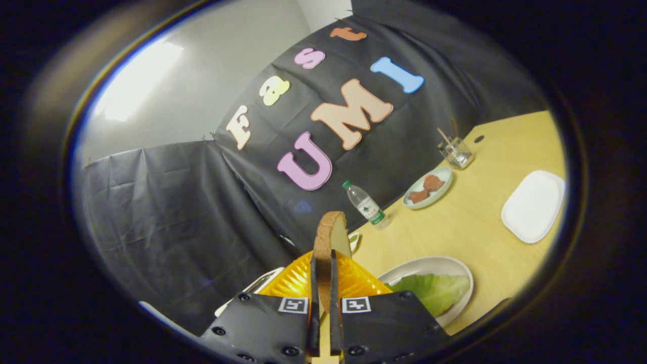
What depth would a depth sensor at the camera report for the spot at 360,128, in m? 0.816 m
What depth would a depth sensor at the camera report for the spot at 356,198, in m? 0.570 m
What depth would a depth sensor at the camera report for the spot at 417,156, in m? 0.752 m
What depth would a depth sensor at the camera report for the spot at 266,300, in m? 0.059 m
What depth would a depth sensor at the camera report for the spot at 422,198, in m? 0.507 m
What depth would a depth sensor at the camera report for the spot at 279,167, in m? 1.040 m
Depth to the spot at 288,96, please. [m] 0.904 m
